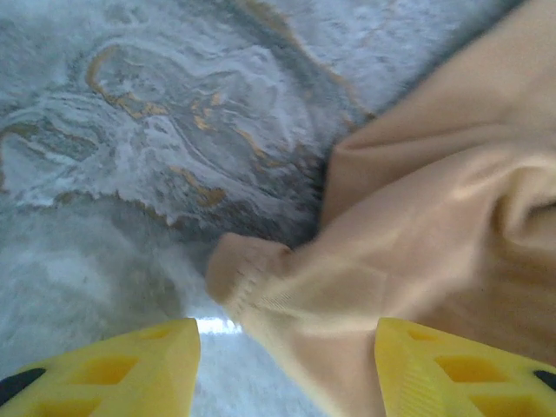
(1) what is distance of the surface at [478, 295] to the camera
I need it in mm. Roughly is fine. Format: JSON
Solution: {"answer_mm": 120}
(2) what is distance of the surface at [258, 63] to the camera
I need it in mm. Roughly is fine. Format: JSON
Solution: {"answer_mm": 87}
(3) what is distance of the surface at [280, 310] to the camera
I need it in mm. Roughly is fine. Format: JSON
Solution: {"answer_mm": 87}
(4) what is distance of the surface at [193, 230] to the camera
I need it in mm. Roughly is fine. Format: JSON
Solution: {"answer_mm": 90}
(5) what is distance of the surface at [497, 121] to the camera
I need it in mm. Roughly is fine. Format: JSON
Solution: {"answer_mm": 124}
